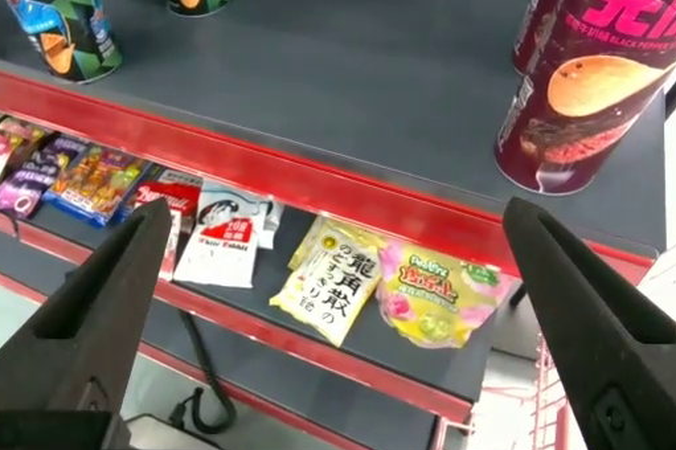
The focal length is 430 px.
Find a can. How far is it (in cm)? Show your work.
Pixel: (60, 16)
Opposite edges: (30, 41), (104, 14)
Size in pixels = sqrt((104 - 30)^2 + (41 - 14)^2) = 79 px
True size ≈ 5.9 cm
Depth = focal length * true size / size in pixels = 430 * 5.9 / 79 = 32.1 cm
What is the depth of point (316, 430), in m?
0.991
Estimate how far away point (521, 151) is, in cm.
26.3
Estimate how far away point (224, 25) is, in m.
0.420
